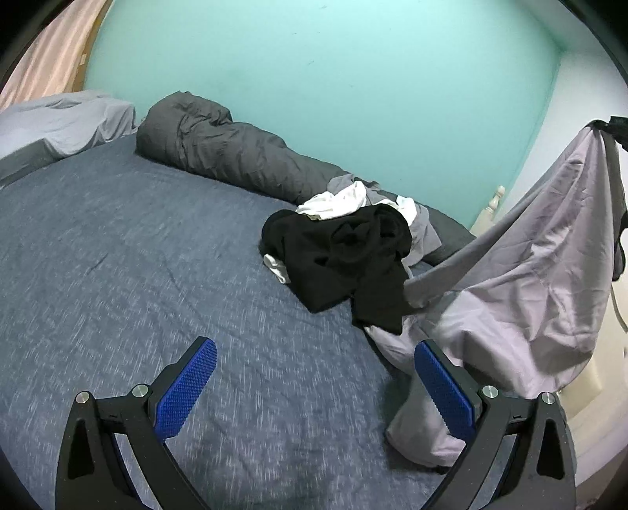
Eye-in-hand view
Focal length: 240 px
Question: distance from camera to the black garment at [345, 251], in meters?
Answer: I'd estimate 0.57 m.

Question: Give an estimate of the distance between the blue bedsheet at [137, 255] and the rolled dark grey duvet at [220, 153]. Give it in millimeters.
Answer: Close to 473 mm.

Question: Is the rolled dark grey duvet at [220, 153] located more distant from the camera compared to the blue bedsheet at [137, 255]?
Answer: Yes

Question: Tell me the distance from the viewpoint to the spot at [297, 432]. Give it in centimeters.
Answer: Estimated at 26 cm.

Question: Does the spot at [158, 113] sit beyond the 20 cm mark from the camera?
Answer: Yes

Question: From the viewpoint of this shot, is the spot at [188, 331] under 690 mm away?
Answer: Yes

